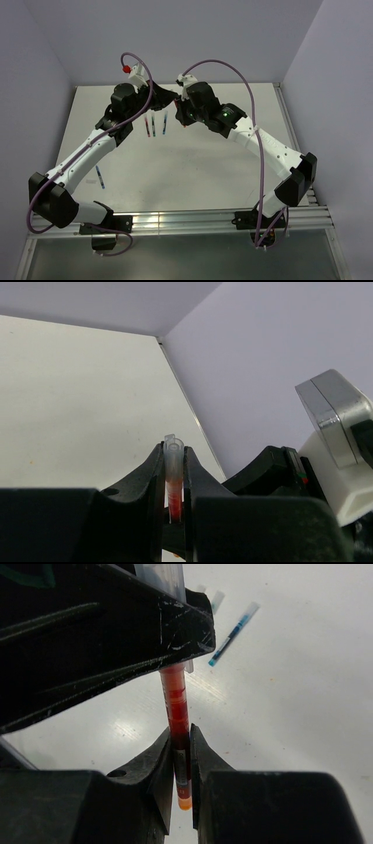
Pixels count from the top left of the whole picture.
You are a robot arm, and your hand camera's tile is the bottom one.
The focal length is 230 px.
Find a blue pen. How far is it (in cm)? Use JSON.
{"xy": [233, 634], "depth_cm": 42.2}
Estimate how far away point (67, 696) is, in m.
0.073
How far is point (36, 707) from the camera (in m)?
0.071
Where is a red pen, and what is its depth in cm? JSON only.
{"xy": [176, 704], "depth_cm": 10.4}
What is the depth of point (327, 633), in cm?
39.4
